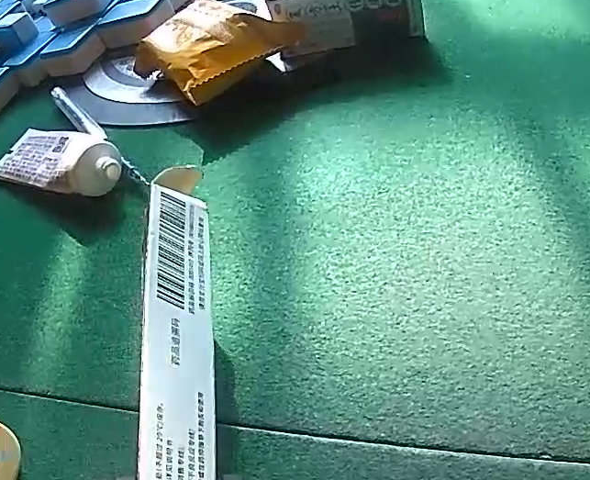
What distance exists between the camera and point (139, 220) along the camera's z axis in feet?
0.721

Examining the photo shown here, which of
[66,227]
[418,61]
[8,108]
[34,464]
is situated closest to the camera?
[34,464]

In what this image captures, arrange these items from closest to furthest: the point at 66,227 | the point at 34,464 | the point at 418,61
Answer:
the point at 34,464 < the point at 66,227 < the point at 418,61

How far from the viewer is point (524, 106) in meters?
0.227

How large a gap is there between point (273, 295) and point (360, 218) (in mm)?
42

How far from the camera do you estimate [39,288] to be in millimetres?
206

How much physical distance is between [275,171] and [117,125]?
102mm

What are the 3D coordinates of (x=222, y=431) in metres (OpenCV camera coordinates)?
(-0.020, 0.054, 0.151)

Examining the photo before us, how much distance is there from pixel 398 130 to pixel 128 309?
0.129 metres

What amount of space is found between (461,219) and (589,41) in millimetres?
160

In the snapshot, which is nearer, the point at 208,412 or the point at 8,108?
the point at 208,412

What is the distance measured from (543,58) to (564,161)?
0.079 m

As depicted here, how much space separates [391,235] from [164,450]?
0.370 ft

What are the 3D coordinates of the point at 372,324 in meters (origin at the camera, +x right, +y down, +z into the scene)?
(0.023, 0.025, 0.168)

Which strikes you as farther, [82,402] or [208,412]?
[82,402]

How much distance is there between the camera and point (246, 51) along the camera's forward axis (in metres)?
0.251

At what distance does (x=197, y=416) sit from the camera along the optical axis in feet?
0.376

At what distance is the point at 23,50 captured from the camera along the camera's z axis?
1.138ft

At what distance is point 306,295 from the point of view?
0.179 metres

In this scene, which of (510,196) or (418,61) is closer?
(510,196)

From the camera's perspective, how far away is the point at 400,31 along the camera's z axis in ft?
0.899

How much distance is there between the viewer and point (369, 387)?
6.04 inches

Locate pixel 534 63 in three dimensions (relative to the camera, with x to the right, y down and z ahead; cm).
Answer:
(11.8, -8.8, 24.9)
